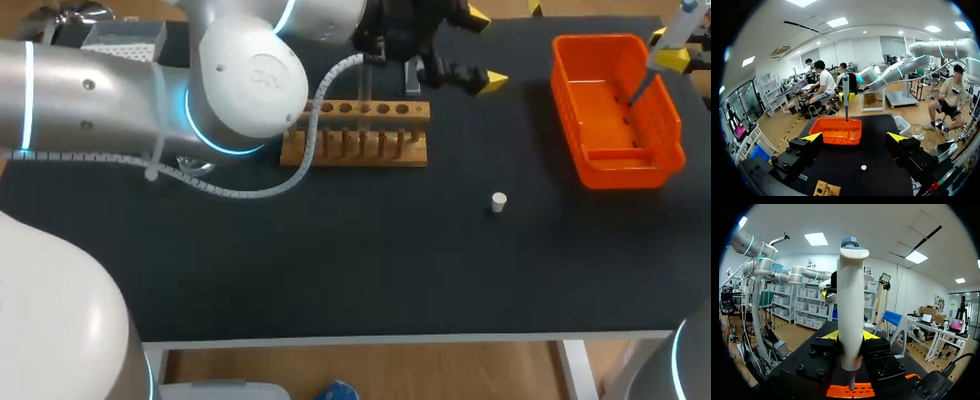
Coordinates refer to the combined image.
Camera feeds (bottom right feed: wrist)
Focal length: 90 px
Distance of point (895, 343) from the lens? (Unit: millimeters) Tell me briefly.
Looking through the camera, point (895, 343) is about 596 mm away.
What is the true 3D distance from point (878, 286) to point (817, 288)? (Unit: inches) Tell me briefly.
The distance from point (878, 286) to point (817, 288) is 74.7 in.
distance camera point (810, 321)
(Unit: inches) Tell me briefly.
From where the picture was taken, point (810, 321) is about 86.5 in away.
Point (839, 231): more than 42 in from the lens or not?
Yes.
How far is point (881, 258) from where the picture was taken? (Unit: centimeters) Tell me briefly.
Point (881, 258) has a depth from the camera of 260.9 cm.
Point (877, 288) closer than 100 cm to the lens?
No.
